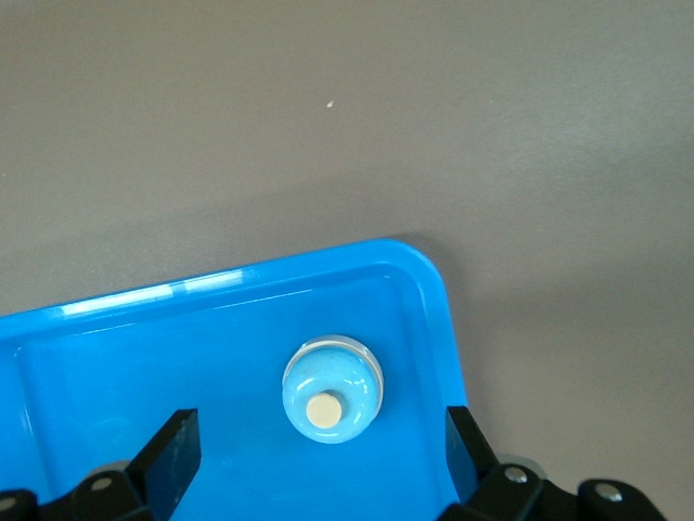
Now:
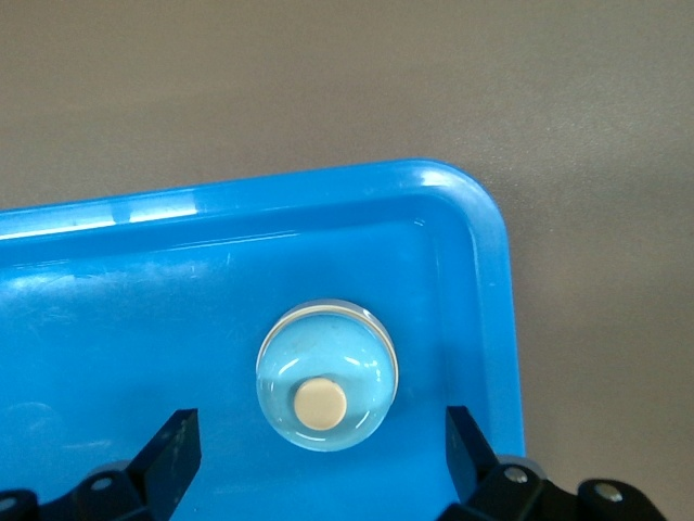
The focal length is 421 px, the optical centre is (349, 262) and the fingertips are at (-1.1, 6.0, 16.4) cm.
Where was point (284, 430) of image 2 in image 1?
[303, 429]
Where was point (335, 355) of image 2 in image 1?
[333, 377]
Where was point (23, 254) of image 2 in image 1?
[110, 321]
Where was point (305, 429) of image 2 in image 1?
[316, 428]
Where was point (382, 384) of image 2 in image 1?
[368, 395]
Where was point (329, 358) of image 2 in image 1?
[328, 379]
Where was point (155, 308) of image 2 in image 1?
[210, 349]
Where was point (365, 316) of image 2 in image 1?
[355, 346]
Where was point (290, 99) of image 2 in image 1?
[292, 196]
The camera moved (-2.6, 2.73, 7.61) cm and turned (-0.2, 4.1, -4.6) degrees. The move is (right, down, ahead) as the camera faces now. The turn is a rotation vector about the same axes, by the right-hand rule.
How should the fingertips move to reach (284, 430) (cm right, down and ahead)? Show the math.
Same point in image 1: (303, 429)
Lens distortion: small
Without the rotation = (303, 429) rotated by (0.2, -4.1, 4.6) degrees = (259, 424)
Shift in x = 259 − 284 = -25 px
Pixels from centre = 259 − 349 = -90 px
Depth = (focal length × move right − pixels from centre × move ahead) / shift = (421 × (-2.6) − (-90) × 7.61) / (-25) = (-1094.6 − (-684.9)) / (-25) = -409.7 / (-25) = 16.4 cm
Right of the camera = (x − centre x) × depth / focal length = (284 − 349) × 16.4 / 421 = -2.5 cm
Down from the camera = (y − centre y) × depth / focal length = (430 − 262) × 16.4 / 421 = 6.5 cm
From the fingertips = (right, down, depth) − fingertips = (-2.5, 6.5, 16.4) − (-1.1, 6.0, 16.4) = (-1.4, 0.5, 0.0) cm
Between the fingers? yes
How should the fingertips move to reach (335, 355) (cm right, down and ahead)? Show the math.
Same point in image 1: (333, 377)
Lens distortion: small
Without the rotation = (333, 377) rotated by (0.2, -4.1, 4.6) degrees = (294, 373)
Shift in x = 294 − 335 = -41 px
Pixels from centre = 294 − 349 = -55 px
Depth = (focal length × move right − pixels from centre × move ahead) / shift = (421 × (-2.6) − (-55) × 7.61) / (-41) = (-1094.6 − (-418.55)) / (-41) = -676.05 / (-41) = 16.5 cm
Right of the camera = (x − centre x) × depth / focal length = (335 − 349) × 16.5 / 421 = -0.5 cm
Down from the camera = (y − centre y) × depth / focal length = (355 − 262) × 16.5 / 421 = 3.6 cm
From the fingertips = (right, down, depth) − fingertips = (-0.5, 3.6, 16.5) − (-1.1, 6.0, 16.4) = (0.6, -2.4, 0.1) cm
Between the fingers? no
